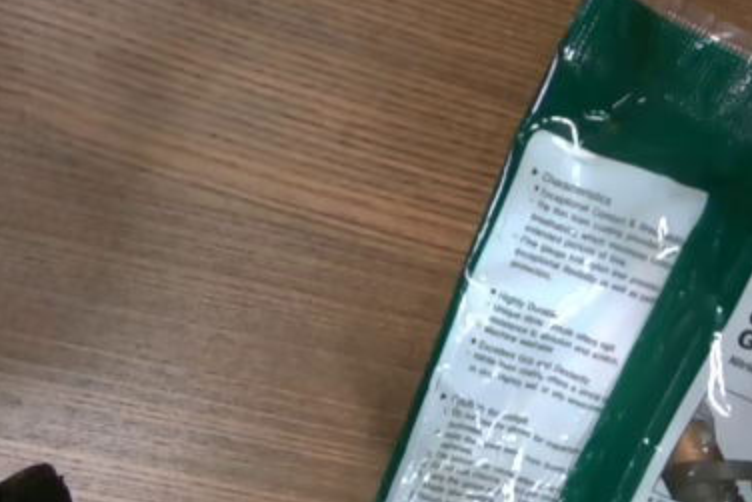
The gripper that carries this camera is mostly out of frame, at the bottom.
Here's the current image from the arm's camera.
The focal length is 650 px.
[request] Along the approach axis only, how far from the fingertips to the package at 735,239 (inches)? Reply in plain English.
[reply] Only counting the approach direction, the package at 735,239 is forward of the fingertip plane by 3.6 in.
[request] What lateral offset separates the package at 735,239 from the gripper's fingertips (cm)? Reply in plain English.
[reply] To be in line with the package at 735,239, the fingertips should slide 8.1 cm right.
